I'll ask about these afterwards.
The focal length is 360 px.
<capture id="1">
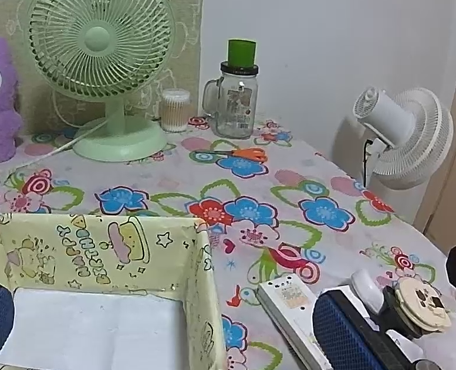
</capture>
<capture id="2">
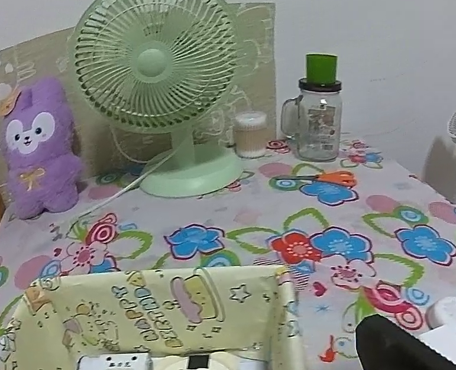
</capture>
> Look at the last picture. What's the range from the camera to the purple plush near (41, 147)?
The purple plush near (41, 147) appears at a camera distance of 52.3 cm.
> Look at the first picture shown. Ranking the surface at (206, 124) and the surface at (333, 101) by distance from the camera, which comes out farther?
When the surface at (206, 124) and the surface at (333, 101) are compared by camera distance, the farther is the surface at (333, 101).
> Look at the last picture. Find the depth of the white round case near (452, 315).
The white round case near (452, 315) sits 27.1 cm from the camera.
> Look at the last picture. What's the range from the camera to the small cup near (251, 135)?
The distance between the lens and the small cup near (251, 135) is 64.7 cm.
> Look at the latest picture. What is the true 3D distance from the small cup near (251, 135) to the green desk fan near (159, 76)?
The Euclidean distance from the small cup near (251, 135) to the green desk fan near (159, 76) measures 25.9 cm.
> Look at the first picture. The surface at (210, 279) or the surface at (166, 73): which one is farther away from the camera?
Between the surface at (166, 73) and the surface at (210, 279), the one that lies farther from the camera is the surface at (166, 73).
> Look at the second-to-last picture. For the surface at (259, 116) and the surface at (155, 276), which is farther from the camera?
Between the surface at (155, 276) and the surface at (259, 116), the one that lies farther from the camera is the surface at (259, 116).
